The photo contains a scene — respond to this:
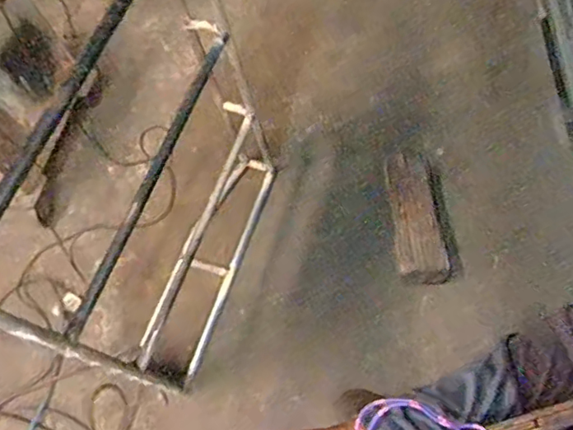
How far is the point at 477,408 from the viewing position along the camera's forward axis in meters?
0.391

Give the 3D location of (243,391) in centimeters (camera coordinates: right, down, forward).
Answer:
(-13.1, 53.7, 163.6)

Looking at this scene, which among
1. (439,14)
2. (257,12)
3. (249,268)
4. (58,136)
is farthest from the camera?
(257,12)

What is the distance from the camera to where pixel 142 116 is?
2.035 metres

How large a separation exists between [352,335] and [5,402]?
108.3 centimetres

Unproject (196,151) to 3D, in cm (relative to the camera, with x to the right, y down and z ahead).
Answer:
(-31.2, -22.1, 187.1)

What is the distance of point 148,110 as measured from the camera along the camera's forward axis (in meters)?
2.060

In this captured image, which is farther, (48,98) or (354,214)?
(48,98)

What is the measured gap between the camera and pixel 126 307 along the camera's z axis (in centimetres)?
177.4

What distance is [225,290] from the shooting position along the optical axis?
1.710 meters

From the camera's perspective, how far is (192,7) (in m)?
1.312

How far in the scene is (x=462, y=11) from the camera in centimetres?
150.7

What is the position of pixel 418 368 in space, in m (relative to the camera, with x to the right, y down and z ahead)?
(0.388, 0.450, 1.556)

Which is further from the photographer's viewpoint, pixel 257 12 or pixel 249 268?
pixel 257 12

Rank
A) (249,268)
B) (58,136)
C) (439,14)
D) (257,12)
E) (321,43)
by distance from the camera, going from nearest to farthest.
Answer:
(439,14)
(249,268)
(58,136)
(321,43)
(257,12)

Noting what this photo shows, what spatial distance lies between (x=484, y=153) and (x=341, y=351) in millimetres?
724

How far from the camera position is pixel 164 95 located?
211.2cm

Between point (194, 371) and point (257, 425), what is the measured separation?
0.246 m

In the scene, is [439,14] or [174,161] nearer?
[439,14]

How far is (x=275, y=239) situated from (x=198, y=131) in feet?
1.508

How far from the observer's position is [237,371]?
1651 mm

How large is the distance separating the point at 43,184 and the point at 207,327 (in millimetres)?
791

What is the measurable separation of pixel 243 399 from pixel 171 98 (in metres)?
1.164
